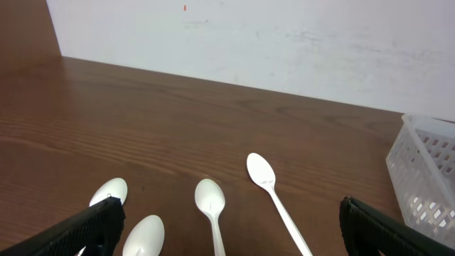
**How far must the jaws travel forward to reach the level of the white basket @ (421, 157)? [millimetres] Roughly is fine.**
Looks like 177 mm.

**How far must the jaws travel forward to reach the level of the white plastic utensil @ (261, 173)? [millimetres] Roughly is fine.**
Looks like 199 mm.

**Sideways distance, fingertips to the white plastic utensil @ (261, 173)? [millimetres] Roughly is fine.**
46 mm to the right to line up with the white plastic utensil @ (261, 173).

**left/right distance from the fingertips to the white basket
[millimetres] Roughly is fine.**
247 mm to the right or so.

